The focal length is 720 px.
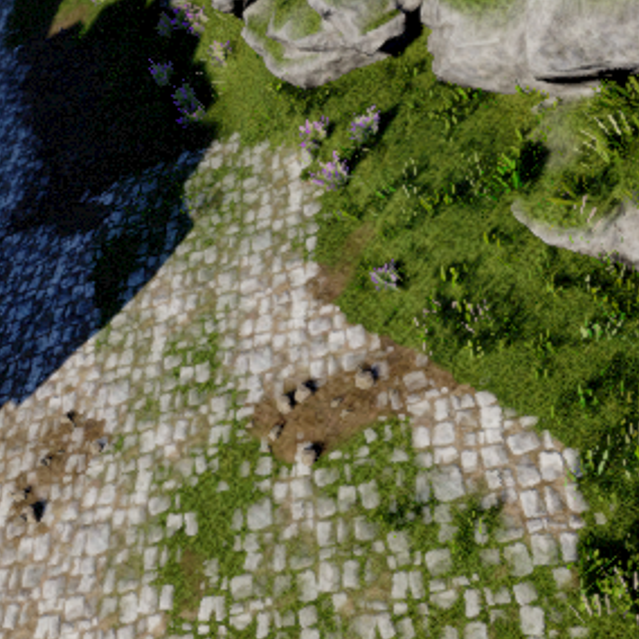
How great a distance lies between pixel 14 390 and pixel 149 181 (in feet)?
18.1

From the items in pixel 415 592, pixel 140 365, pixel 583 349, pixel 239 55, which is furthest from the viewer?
pixel 239 55

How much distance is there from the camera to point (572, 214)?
11029 millimetres

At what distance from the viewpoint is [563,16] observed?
1046cm

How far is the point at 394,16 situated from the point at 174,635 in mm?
11202

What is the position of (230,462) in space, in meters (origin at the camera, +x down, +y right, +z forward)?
(2.27, -1.42, 11.13)

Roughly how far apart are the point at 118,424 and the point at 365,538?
5.06m

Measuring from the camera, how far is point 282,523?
10238mm

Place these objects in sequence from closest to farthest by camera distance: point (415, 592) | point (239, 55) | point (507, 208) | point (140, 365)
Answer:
1. point (415, 592)
2. point (507, 208)
3. point (140, 365)
4. point (239, 55)

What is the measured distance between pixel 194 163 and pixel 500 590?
11216mm

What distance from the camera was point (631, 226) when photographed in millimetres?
10642

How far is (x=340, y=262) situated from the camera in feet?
42.2

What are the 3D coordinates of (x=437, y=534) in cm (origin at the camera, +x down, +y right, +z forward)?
(284, 152, 944)

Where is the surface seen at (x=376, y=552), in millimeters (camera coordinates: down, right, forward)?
(3137, 743, 9548)

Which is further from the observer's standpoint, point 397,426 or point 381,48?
point 381,48

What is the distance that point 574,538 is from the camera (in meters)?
8.94

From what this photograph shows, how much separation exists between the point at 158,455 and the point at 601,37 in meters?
8.91

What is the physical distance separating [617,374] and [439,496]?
2900 mm

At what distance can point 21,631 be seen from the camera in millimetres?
10511

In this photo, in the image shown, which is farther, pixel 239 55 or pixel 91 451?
pixel 239 55

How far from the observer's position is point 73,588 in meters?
10.7

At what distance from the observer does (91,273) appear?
1505cm

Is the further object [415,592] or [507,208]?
[507,208]
